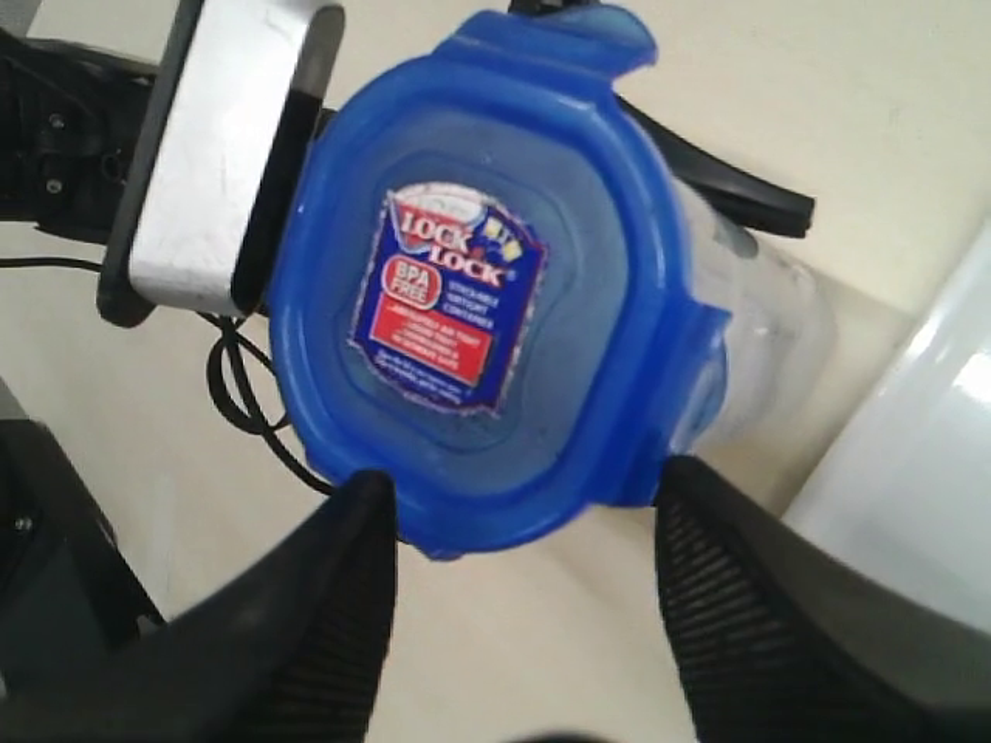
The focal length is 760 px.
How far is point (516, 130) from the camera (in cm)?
13.9
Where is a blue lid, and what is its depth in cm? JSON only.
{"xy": [493, 339], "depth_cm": 13.7}
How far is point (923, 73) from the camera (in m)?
0.26
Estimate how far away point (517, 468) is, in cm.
13.3
